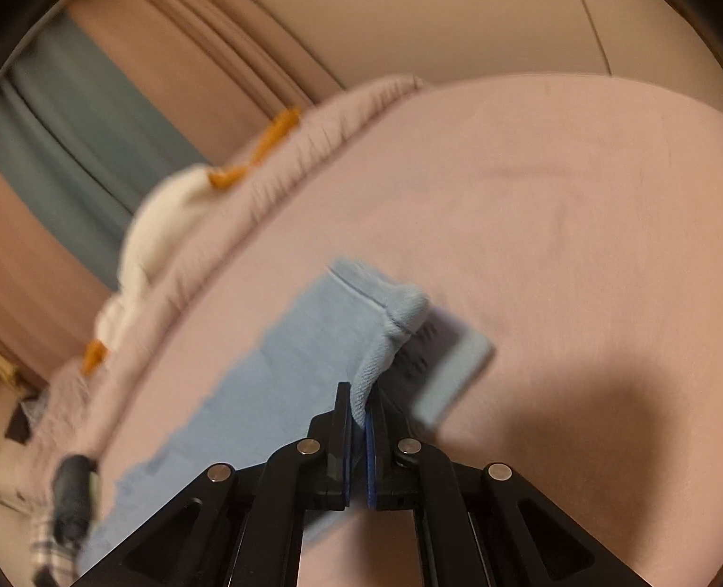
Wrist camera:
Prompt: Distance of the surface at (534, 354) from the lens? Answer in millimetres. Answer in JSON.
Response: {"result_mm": 118}

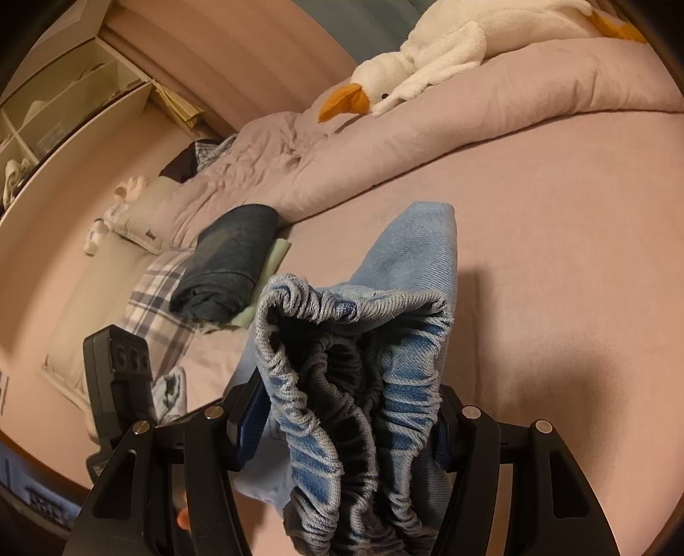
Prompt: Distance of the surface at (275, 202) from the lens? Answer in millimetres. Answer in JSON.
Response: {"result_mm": 463}

